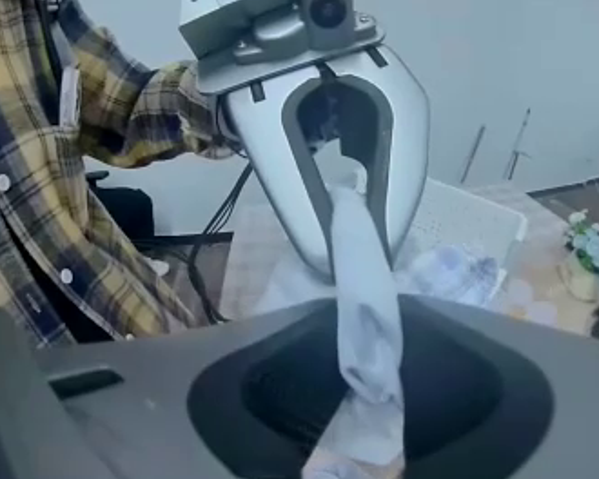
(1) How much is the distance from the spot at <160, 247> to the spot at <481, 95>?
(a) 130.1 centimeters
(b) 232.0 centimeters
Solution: b
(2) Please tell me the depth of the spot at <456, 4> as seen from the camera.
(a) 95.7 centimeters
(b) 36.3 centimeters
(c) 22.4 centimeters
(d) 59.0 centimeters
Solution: a
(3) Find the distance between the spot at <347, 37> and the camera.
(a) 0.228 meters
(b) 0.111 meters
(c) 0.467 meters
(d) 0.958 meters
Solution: b
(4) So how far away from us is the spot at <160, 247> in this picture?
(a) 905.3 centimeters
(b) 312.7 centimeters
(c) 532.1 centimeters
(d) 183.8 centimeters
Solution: d
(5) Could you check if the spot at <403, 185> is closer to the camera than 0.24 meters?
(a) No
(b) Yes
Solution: b
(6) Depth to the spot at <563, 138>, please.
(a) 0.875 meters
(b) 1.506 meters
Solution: b
